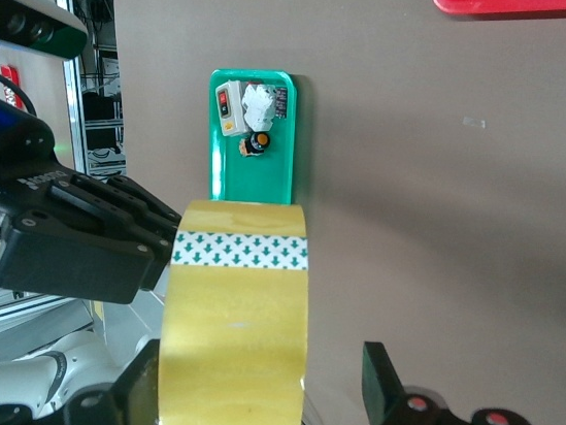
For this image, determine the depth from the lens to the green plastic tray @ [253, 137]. ~77.1 cm
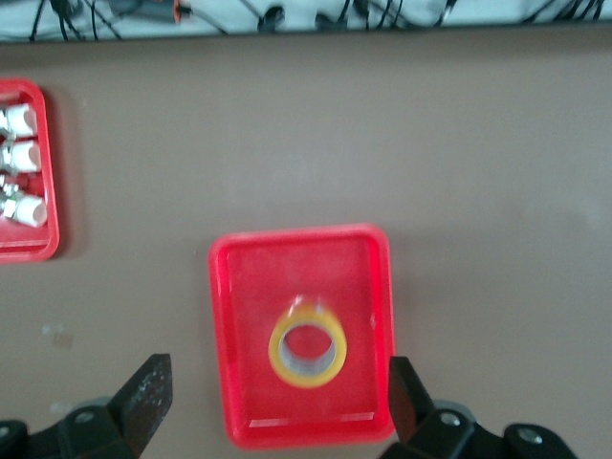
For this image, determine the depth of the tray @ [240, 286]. ~57.9 cm
